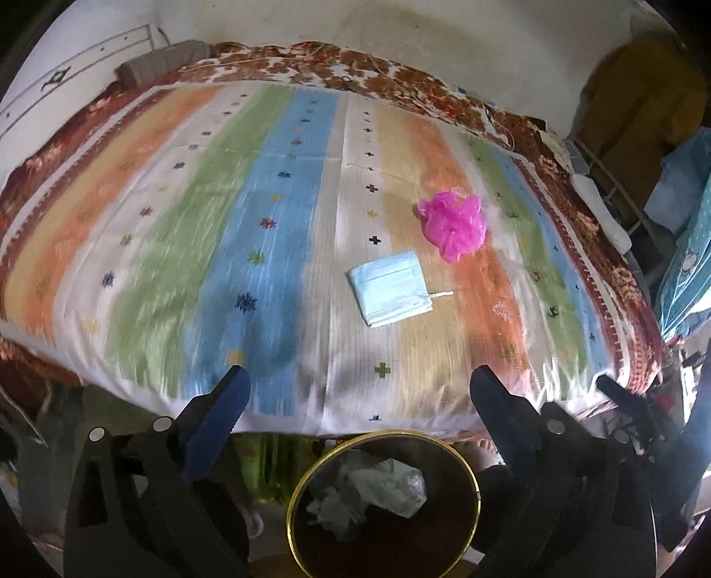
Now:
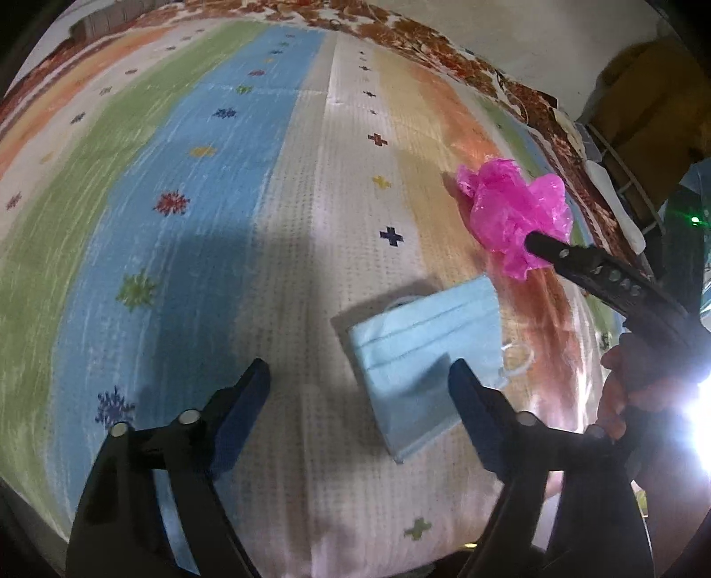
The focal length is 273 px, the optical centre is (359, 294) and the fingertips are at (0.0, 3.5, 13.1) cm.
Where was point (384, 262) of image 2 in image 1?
[370, 252]
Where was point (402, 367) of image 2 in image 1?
[371, 285]
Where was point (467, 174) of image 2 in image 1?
[425, 204]
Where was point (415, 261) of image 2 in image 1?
[387, 251]
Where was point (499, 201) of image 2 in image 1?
[440, 217]
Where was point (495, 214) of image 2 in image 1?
[437, 225]
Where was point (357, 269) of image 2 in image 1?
[356, 254]
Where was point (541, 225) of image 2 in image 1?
[465, 229]
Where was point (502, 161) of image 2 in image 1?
[441, 195]
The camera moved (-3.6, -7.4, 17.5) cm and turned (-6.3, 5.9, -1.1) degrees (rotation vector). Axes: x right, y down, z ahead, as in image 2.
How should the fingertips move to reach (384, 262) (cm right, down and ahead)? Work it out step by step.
Same point in image 1: (370, 252)
Lens distortion: small
With the camera's turn undone = (370, 252) rotated by (6.3, -5.9, 1.1) degrees = (343, 220)
Shift in y = 220 - 262 = -42 px
Pixels from centre = 220 - 294 = -74 px
Depth = (focal length × move down - pixels from centre × move ahead) / shift = (273 × (-7.4) - (-74) × 17.5) / (-42) = (-2020.2 - (-1295)) / (-42) = -725.2 / (-42) = 17.3 cm
Right of the camera = (x - centre x) × depth / focal length = (384 - 359) × 17.3 / 273 = 1.6 cm
Down from the camera = (y - centre y) × depth / focal length = (262 - 294) × 17.3 / 273 = -2.0 cm
Offset = (right, down, depth) - fingertips = (1.6, -2.0, 17.3) - (0.0, 3.5, 13.1) = (1.6, -5.5, 4.2) cm
Between the fingers? no
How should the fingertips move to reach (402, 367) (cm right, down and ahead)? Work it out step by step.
Same point in image 1: (371, 285)
Lens distortion: small
With the camera's turn undone = (371, 285) rotated by (6.3, -5.9, 1.1) degrees = (343, 255)
Shift in y = 255 - 367 = -112 px
Pixels from centre = 255 - 294 = -39 px
Depth = (focal length × move down - pixels from centre × move ahead) / shift = (273 × (-7.4) - (-39) × 17.5) / (-112) = (-2020.2 - (-682.5)) / (-112) = -1337.7 / (-112) = 11.9 cm
Right of the camera = (x - centre x) × depth / focal length = (402 - 359) × 11.9 / 273 = 1.9 cm
Down from the camera = (y - centre y) × depth / focal length = (367 - 294) × 11.9 / 273 = 3.2 cm
Offset = (right, down, depth) - fingertips = (1.9, 3.2, 11.9) - (0.0, 3.5, 13.1) = (1.9, -0.3, -1.2) cm
Between the fingers? yes
